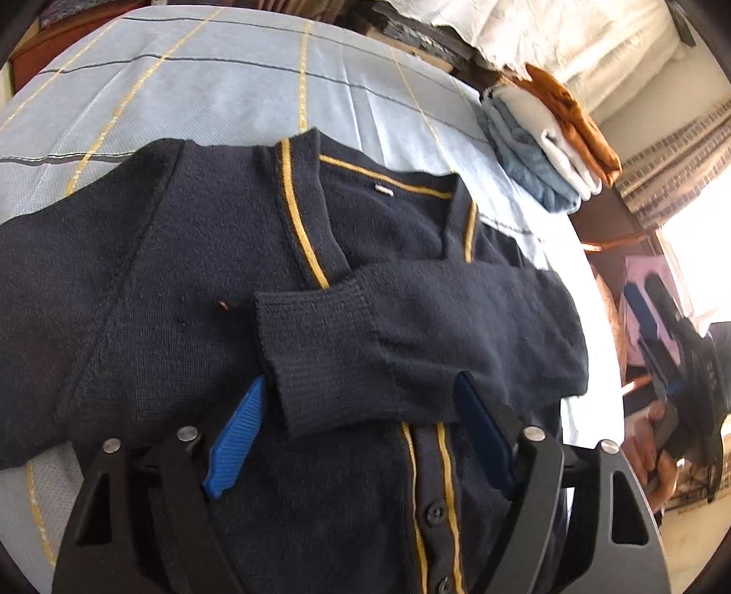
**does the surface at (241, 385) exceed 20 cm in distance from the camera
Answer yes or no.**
No

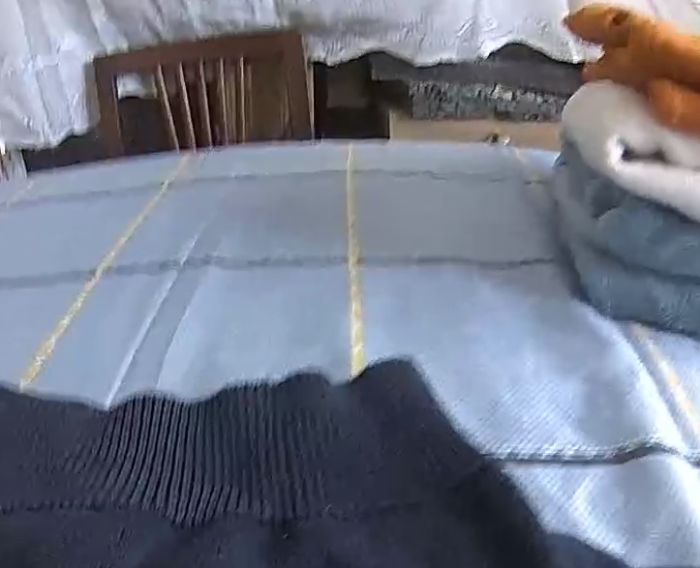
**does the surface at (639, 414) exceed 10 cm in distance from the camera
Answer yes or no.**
Yes

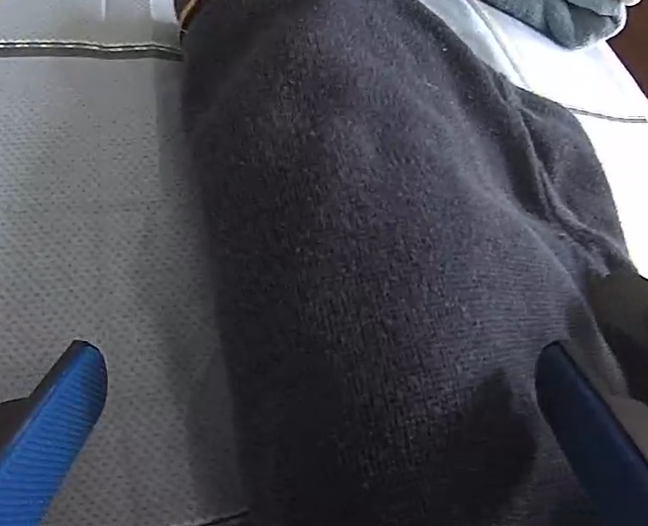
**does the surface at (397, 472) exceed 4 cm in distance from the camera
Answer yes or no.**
Yes

